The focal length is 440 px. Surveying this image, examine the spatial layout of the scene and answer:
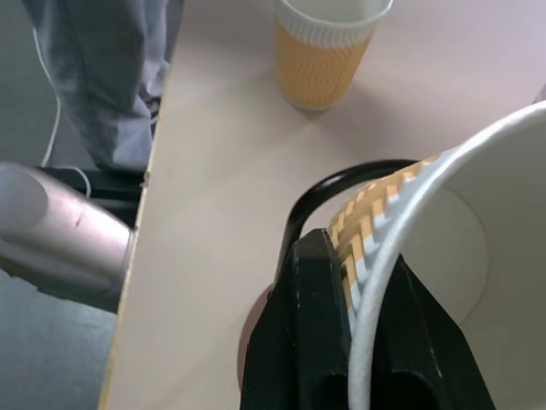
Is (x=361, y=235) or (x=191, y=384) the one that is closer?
(x=361, y=235)

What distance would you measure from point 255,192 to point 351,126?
0.090 meters

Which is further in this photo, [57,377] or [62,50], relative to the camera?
[57,377]

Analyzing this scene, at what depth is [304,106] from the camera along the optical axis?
31.5 centimetres

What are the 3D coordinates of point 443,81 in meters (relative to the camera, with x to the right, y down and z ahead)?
(0.138, -0.099, 0.339)

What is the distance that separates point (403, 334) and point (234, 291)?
0.199m

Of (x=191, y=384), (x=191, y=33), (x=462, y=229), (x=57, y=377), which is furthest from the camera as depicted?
(x=57, y=377)

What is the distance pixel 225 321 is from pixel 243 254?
0.131ft

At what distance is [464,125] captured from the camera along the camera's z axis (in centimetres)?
32.1

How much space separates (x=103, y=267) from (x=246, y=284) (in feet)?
0.675

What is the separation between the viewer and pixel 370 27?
0.245 metres

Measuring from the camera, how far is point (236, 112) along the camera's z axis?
0.311 m

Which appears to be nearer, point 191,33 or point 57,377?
point 191,33

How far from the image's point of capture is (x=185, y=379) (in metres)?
0.231

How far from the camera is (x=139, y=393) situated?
22.7 cm

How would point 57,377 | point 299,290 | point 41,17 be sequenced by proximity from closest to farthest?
1. point 299,290
2. point 41,17
3. point 57,377

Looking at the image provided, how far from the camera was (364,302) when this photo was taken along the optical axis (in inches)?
2.42

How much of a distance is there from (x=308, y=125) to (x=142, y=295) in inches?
6.26

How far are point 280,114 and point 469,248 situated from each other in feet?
0.668

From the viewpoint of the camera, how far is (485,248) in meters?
0.134

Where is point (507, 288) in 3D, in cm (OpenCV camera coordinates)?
(7.2, 2.6, 13.0)

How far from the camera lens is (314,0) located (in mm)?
286

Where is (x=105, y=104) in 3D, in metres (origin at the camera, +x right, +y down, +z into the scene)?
(-0.296, -0.178, 0.770)
